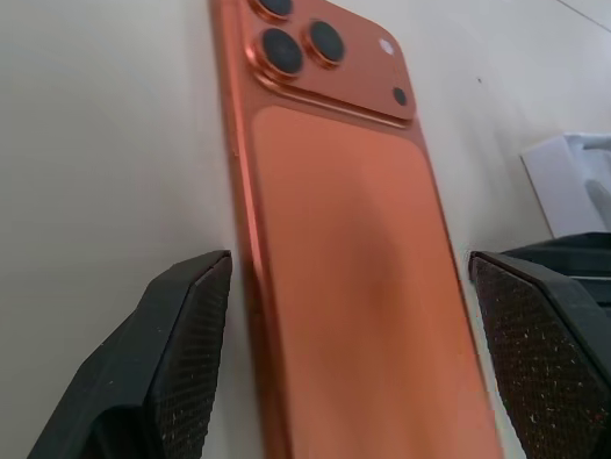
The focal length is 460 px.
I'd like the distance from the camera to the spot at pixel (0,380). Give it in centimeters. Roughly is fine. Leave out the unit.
7
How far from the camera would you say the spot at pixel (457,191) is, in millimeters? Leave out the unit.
173
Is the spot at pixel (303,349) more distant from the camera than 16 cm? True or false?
false
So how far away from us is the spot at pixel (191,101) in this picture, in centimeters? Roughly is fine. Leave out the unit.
11
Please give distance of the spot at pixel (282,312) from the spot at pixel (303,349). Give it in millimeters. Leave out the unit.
9
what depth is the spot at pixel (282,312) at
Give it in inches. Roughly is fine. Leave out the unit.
4
